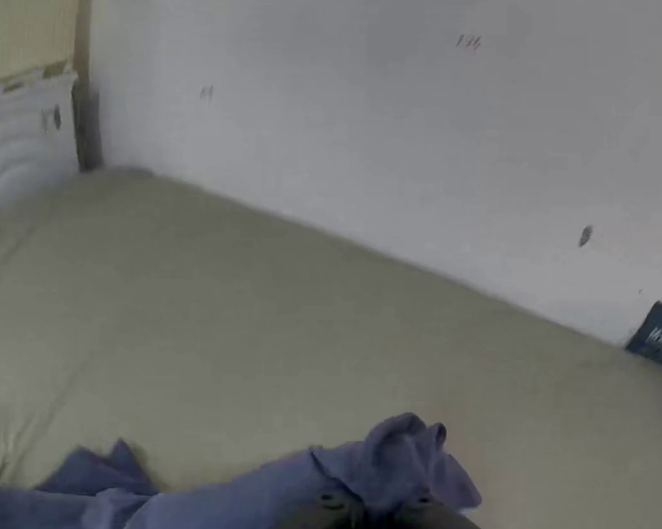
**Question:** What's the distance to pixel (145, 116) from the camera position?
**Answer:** 40.8 inches

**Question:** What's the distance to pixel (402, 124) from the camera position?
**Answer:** 27.5 inches

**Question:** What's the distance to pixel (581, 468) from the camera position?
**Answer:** 13.6 inches

